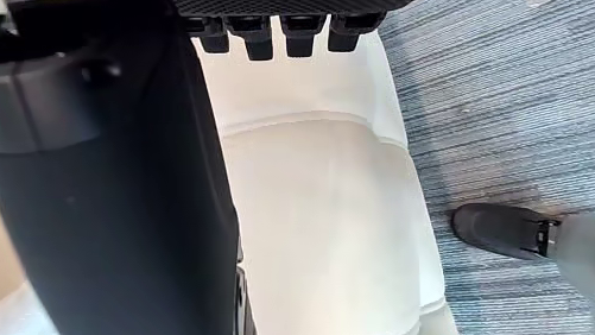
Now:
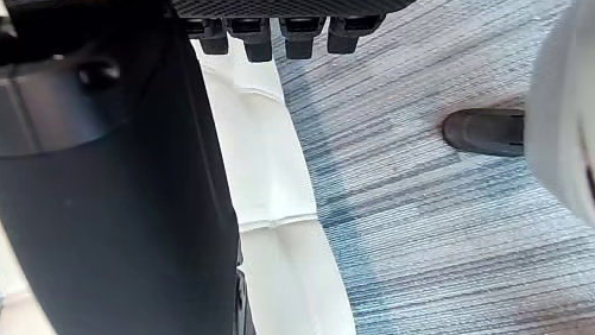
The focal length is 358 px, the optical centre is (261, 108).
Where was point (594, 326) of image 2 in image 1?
out of view
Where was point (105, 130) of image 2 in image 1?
on the gripper
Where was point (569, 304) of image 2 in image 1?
out of view
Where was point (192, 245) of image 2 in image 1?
on the gripper
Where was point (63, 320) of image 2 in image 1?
on the gripper
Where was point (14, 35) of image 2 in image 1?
on the gripper
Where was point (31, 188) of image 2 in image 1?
on the gripper
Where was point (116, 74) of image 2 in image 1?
on the gripper
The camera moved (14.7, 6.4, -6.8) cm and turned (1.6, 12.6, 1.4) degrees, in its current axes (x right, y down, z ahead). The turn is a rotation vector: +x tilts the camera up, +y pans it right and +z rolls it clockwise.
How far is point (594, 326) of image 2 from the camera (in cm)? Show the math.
Match in image 1: out of view, so can't triangulate
Estimated depth ≈ 47.7 cm
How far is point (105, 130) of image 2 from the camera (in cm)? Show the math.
Match in image 1: it moves with the camera, so can't triangulate
Estimated depth ≈ 4.8 cm
